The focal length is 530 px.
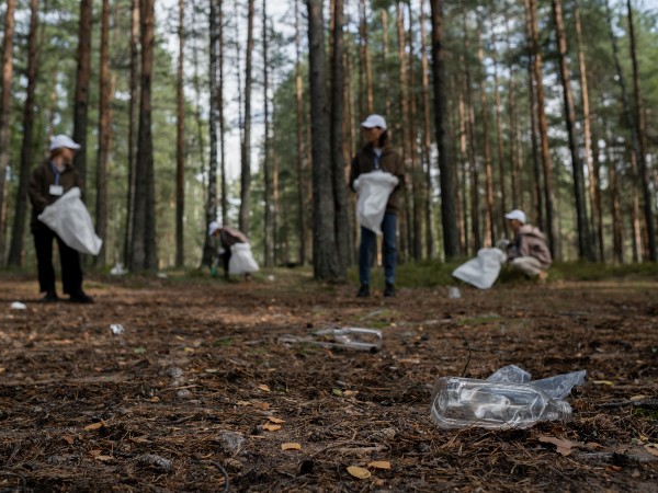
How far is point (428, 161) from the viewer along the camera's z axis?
23849mm

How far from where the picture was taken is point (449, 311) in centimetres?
566

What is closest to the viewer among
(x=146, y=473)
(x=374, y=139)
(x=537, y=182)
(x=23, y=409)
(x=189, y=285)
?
(x=146, y=473)

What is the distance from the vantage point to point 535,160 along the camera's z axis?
22729mm

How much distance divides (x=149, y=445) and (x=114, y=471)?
0.71ft

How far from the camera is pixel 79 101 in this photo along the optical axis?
44.0ft

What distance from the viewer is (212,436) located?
172 centimetres

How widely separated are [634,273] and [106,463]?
13.8 meters

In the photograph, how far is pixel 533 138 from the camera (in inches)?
905

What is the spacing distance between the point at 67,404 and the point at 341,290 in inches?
265

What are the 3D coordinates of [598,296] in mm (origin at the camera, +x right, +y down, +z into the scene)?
(3847, 713, 7487)

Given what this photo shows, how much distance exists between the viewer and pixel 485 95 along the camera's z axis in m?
28.8

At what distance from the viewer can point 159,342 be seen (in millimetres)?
3854

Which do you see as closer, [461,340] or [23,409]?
[23,409]

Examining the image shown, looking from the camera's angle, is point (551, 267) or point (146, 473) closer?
point (146, 473)

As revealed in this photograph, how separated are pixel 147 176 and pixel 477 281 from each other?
9.93 meters

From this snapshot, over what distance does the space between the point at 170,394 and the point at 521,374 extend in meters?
1.57

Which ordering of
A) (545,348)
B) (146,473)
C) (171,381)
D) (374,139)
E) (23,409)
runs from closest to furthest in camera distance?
(146,473), (23,409), (171,381), (545,348), (374,139)

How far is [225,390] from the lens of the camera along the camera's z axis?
2.42 m

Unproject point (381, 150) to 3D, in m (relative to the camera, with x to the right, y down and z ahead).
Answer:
(0.73, -1.34, 7.32)

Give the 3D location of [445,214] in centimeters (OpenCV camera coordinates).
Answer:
(277, -77, 1248)

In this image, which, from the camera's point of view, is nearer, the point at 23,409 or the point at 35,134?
the point at 23,409

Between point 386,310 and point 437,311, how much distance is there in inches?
22.5
